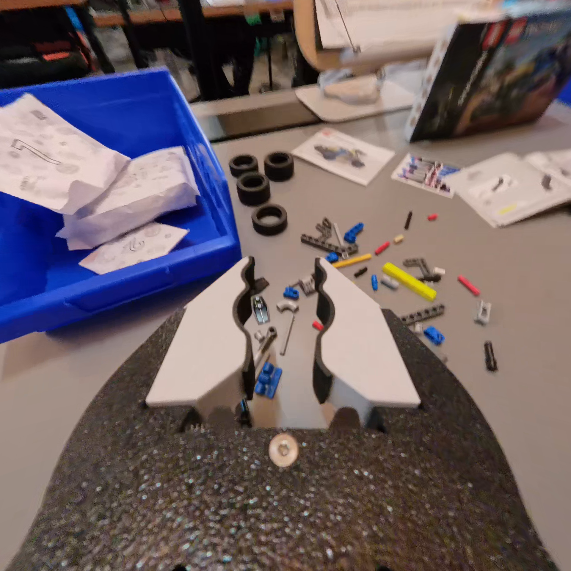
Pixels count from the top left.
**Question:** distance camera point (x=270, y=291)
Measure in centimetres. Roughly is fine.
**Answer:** 24 centimetres.

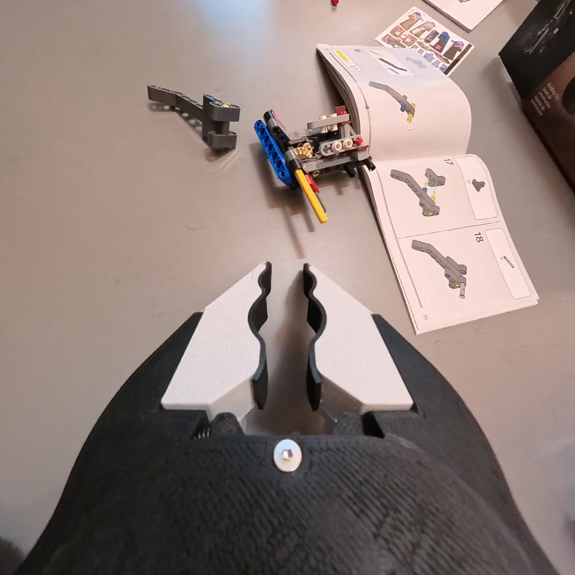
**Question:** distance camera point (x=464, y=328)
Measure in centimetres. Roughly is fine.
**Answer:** 16 centimetres.

